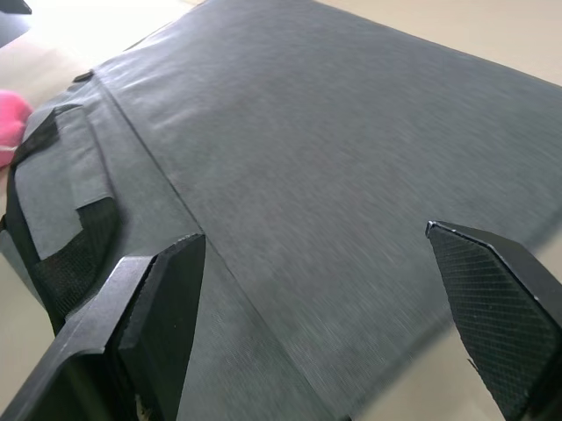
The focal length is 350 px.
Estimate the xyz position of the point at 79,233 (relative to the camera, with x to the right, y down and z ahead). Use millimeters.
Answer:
(-109, 14, 188)

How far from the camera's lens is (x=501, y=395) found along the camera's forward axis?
70 mm

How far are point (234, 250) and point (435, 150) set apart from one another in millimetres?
105

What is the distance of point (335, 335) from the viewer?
12.1 centimetres

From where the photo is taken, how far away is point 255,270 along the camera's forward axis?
5.62 inches

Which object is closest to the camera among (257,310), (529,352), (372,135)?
(529,352)

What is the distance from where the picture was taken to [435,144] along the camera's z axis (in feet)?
0.54

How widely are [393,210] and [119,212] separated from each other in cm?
14.5

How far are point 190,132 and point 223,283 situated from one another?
4.28 inches

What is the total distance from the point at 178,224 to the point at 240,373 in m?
0.08

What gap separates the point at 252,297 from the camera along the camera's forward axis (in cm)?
13.7

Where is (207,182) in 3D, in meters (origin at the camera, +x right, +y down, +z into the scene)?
(-0.038, -0.013, 0.181)

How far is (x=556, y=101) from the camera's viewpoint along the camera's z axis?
0.525ft

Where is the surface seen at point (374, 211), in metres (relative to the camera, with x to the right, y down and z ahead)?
(0.041, 0.001, 0.147)

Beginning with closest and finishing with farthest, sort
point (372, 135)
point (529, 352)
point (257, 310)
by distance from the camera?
point (529, 352) → point (257, 310) → point (372, 135)

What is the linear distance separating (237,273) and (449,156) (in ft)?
0.36

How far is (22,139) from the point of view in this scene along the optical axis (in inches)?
12.04

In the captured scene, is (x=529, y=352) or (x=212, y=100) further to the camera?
(x=212, y=100)

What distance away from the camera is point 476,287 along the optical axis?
79 mm

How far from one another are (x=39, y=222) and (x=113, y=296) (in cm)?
19.7

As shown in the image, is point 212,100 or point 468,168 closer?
point 468,168

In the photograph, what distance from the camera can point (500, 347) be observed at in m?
0.07

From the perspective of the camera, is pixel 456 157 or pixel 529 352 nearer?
pixel 529 352
